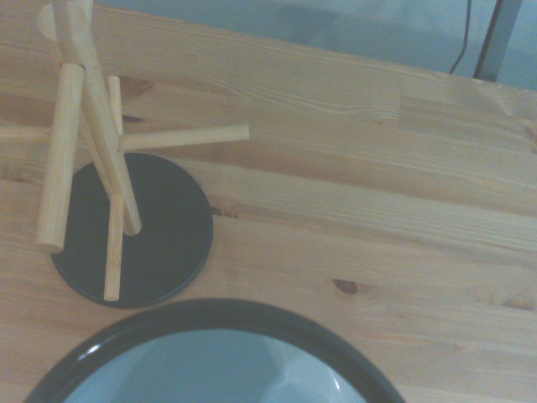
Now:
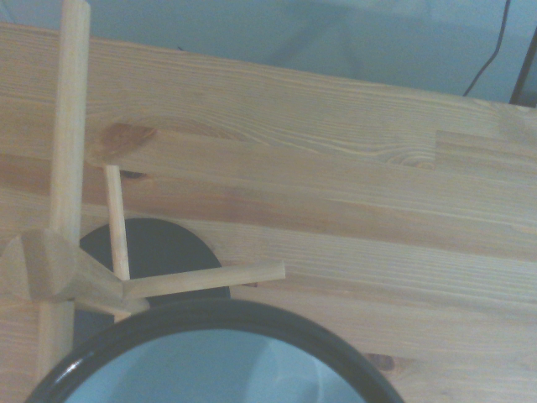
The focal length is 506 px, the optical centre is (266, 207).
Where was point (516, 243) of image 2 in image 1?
[470, 192]
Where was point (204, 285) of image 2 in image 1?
[184, 140]
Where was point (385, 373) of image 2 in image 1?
[349, 296]
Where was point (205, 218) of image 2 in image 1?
[193, 158]
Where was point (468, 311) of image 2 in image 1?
[425, 247]
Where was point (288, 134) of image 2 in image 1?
[269, 92]
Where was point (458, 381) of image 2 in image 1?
[415, 307]
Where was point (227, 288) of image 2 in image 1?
[211, 218]
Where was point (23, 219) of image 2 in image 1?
[33, 150]
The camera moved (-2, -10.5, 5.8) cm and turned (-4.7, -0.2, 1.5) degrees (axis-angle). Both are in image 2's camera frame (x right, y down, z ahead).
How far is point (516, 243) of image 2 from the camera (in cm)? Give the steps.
Same point in image 1: (470, 192)
Lens distortion: small
Without the rotation = (470, 192) rotated by (4.7, 0.2, -1.5) degrees = (472, 145)
Shift in y = 145 − 243 = -98 px
Pixels from centre = 145 − 207 = -62 px
Depth = (focal length × move down − pixels from centre × move ahead) / shift = (506 × (-10.5) − (-62) × 5.8) / (-98) = (-5313 − (-359.6)) / (-98) = -4953.4 / (-98) = 50.5 cm
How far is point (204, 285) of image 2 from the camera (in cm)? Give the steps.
Same point in image 1: (184, 140)
Lens distortion: small
Without the rotation = (184, 140) rotated by (4.7, 0.2, -1.5) degrees = (182, 99)
Shift in y = 99 − 285 = -186 px
Pixels from centre = 99 − 207 = -108 px
Depth = (focal length × move down − pixels from centre × move ahead) / shift = (506 × (-10.5) − (-108) × 5.8) / (-186) = (-5313 − (-626.4)) / (-186) = -4686.6 / (-186) = 25.2 cm
